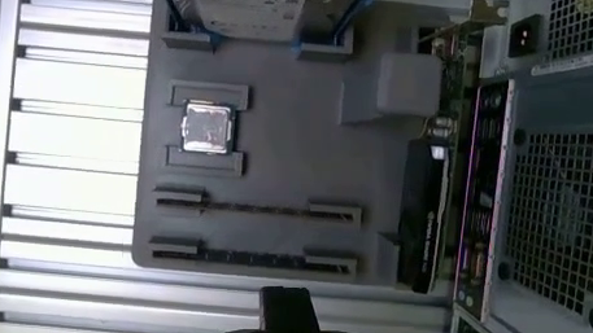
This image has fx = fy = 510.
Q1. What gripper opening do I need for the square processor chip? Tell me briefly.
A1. 3.6 cm or so.

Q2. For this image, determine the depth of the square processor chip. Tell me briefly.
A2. Around 35.8 cm.

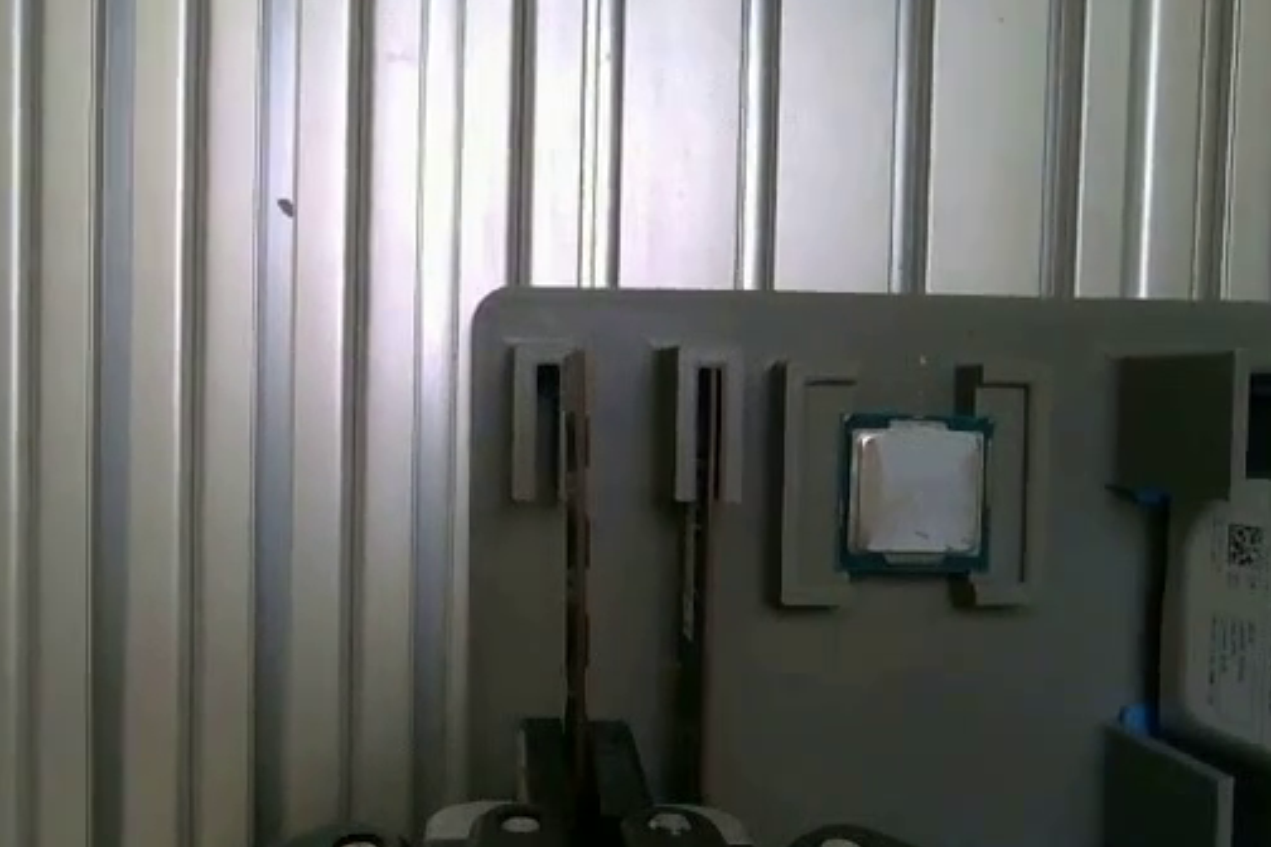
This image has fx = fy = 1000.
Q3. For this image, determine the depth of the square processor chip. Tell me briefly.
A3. Around 23.2 cm.

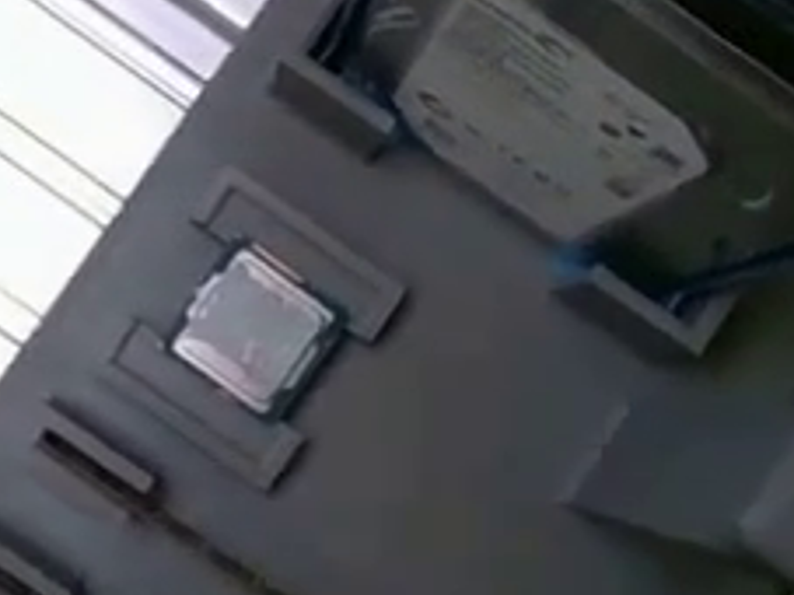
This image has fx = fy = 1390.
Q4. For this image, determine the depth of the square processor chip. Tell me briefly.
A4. Around 35.9 cm.

